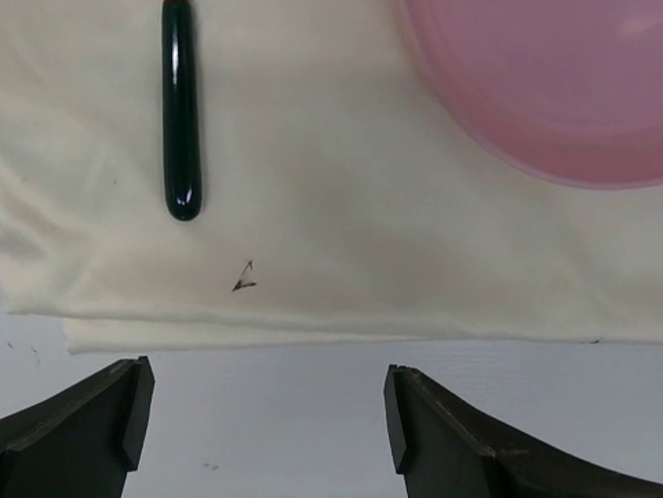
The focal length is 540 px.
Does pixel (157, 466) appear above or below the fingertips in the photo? below
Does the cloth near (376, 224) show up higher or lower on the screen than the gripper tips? higher
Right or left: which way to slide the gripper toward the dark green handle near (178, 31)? left
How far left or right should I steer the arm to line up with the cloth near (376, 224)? 45 millimeters to the right
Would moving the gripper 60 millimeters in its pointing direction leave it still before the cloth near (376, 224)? yes
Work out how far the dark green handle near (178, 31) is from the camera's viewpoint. ~197 millimeters
